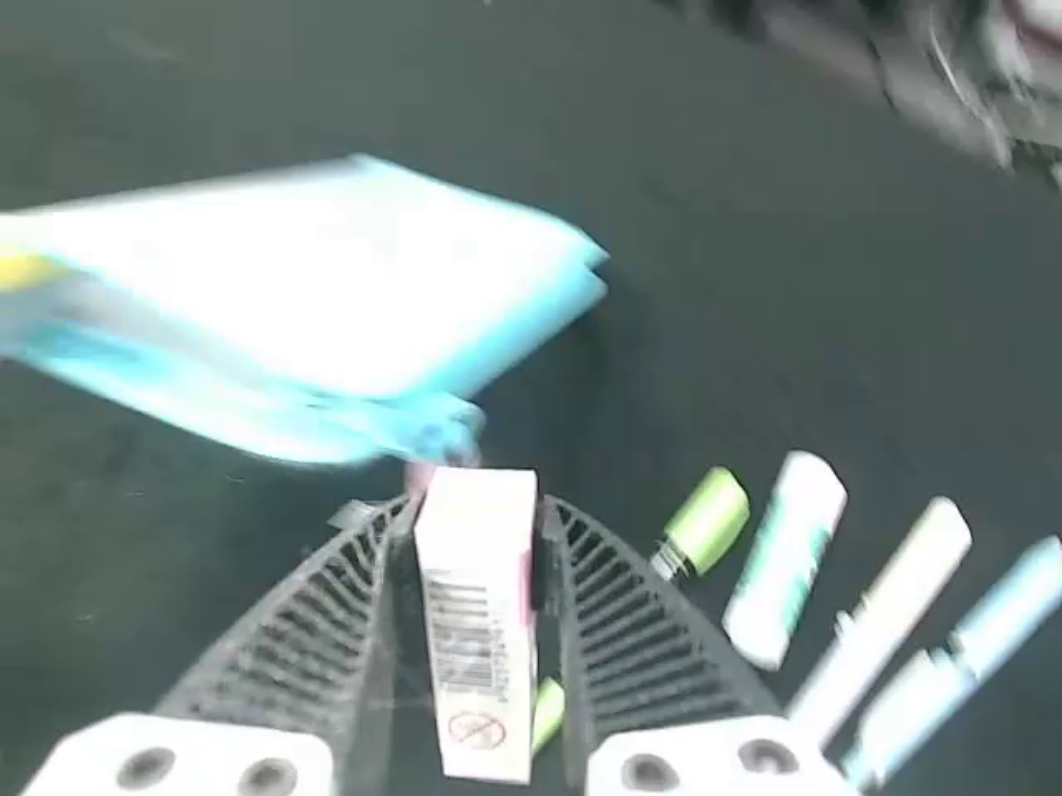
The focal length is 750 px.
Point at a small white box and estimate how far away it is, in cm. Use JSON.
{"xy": [478, 621], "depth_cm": 12.4}
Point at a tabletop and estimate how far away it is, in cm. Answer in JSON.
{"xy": [249, 133], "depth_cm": 37.9}
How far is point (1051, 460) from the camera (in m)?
0.347
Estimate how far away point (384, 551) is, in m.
0.111
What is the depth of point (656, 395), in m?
0.343
